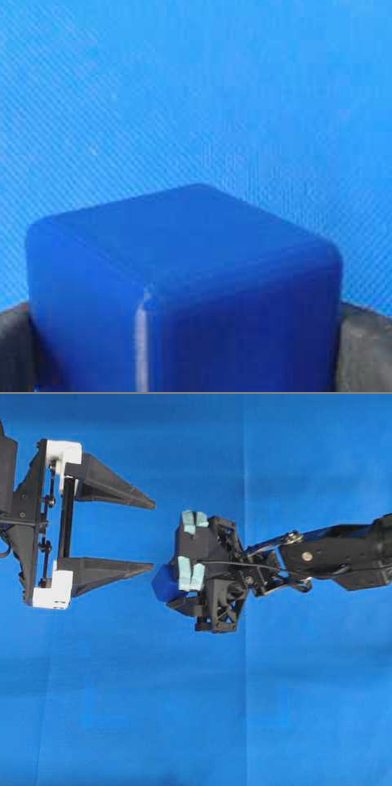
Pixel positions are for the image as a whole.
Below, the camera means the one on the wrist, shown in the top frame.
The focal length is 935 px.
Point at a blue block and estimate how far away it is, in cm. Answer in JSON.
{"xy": [181, 342], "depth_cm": 10.7}
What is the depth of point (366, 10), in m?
0.228
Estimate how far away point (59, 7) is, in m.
0.231
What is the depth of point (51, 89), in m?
0.226
